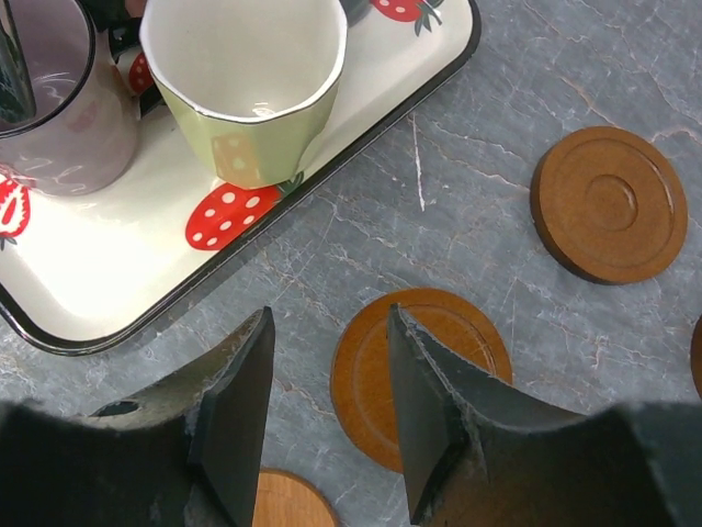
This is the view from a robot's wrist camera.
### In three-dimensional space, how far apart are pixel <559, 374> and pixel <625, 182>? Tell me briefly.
About 5.5 in, straight-line.

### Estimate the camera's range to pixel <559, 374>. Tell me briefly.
Roughly 12.0 in.

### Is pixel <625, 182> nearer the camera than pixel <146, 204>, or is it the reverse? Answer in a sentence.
I'd say pixel <146, 204>.

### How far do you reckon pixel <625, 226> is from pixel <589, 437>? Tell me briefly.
roughly 13.2 in

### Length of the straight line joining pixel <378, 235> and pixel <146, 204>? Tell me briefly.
approx 5.7 in

